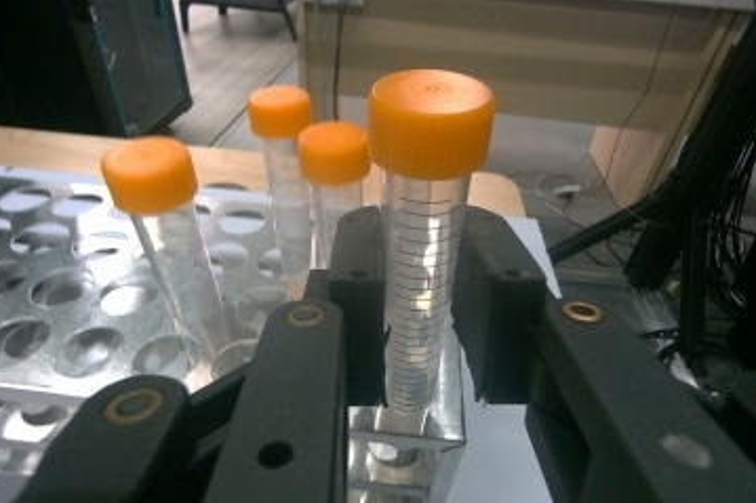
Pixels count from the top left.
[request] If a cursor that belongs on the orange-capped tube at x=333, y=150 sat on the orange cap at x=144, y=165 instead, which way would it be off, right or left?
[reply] left
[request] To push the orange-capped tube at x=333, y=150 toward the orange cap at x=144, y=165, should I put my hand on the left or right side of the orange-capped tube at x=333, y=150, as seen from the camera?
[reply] right
